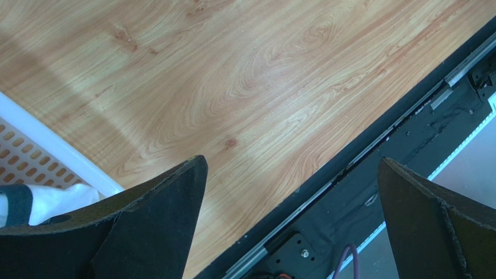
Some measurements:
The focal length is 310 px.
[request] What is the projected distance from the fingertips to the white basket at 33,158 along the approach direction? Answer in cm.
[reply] Roughly 9.0 cm ahead of the tips.
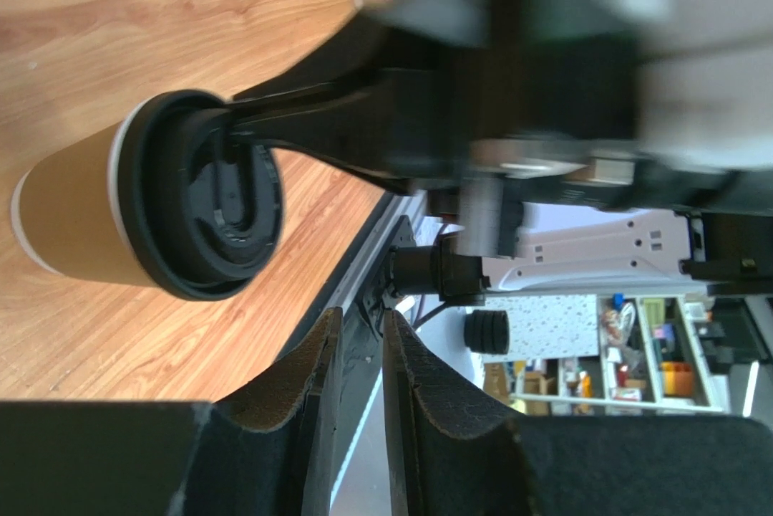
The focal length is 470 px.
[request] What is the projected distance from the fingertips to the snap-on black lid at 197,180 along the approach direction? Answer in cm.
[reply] Roughly 5.3 cm ahead of the tips.
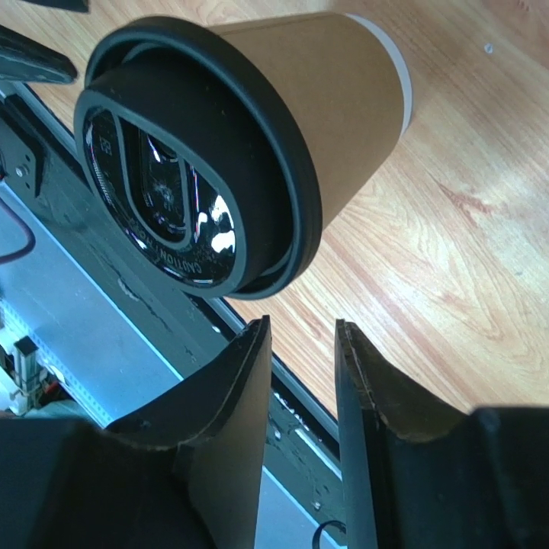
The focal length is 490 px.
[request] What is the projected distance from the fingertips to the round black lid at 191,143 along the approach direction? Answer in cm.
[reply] Roughly 1.9 cm ahead of the tips.
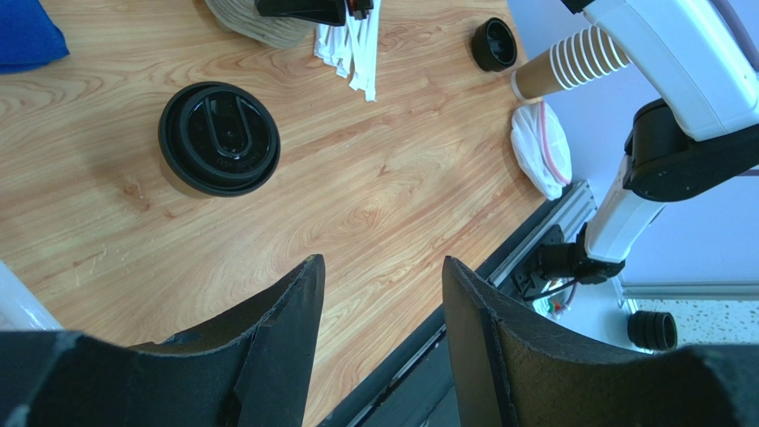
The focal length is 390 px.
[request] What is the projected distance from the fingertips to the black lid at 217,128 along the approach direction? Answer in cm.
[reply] Roughly 14.9 cm ahead of the tips.
